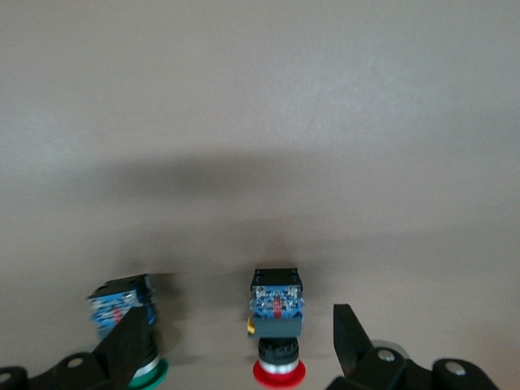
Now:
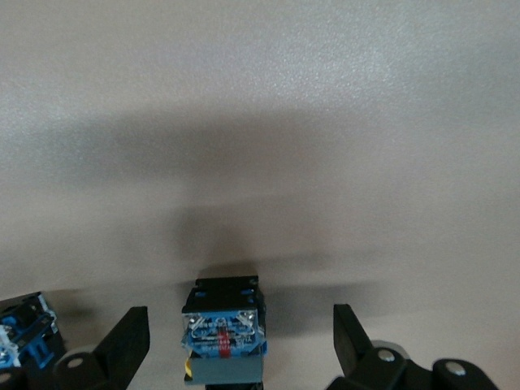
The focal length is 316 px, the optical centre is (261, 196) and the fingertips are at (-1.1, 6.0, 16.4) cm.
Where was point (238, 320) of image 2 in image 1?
[287, 292]
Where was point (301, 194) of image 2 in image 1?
[330, 204]
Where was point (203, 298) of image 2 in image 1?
[263, 278]
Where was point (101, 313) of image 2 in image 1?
[186, 291]
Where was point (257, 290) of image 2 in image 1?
[298, 276]
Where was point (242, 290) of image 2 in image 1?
[288, 275]
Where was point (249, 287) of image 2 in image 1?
[292, 274]
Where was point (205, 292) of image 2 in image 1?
[264, 276]
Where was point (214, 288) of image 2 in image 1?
[269, 273]
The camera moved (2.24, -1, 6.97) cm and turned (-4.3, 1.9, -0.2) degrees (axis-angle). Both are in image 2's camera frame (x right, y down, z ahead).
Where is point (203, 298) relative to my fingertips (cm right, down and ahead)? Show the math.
Match in image 1: (263, 278)
Lens distortion: small
Without the rotation = (263, 278) rotated by (4.3, -1.9, 0.2) degrees = (252, 253)
Disparity in x = 252 − 203 = 49 px
Pixels from centre = 252 − 261 = -9 px
Depth = (focal length × move right − pixels from centre × move ahead) / disparity = (316 × 2.24 − (-9) × 6.97) / 49 = (707.84 − (-62.73)) / 49 = 770.57 / 49 = 15.7 cm
Right of the camera = (x − centre x) × depth / focal length = (203 − 261) × 15.7 / 316 = -2.9 cm
Down from the camera = (y − centre y) × depth / focal length = (298 − 196) × 15.7 / 316 = 5.1 cm
Offset = (right, down, depth) − fingertips = (-2.9, 5.1, 15.7) − (-1.1, 6.0, 16.4) = (-1.8, -0.9, -0.7) cm
Between the fingers? yes
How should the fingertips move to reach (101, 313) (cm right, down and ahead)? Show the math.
Match in image 1: (186, 291)
Lens distortion: small
Without the rotation = (186, 291) rotated by (4.3, -1.9, 0.2) degrees = (176, 266)
Disparity in x = 176 − 101 = 75 px
Pixels from centre = 176 − 261 = -85 px
Depth = (focal length × move right − pixels from centre × move ahead) / disparity = (316 × 2.24 − (-85) × 6.97) / 75 = (707.84 − (-592.45)) / 75 = 1300.29 / 75 = 17.3 cm
Right of the camera ≈ -8.9 cm
Down from the camera ≈ 6.5 cm
Offset = (right, down, depth) − fingertips = (-8.9, 6.5, 17.3) − (-1.1, 6.0, 16.4) = (-7.8, 0.5, 0.9) cm
Between the fingers? no
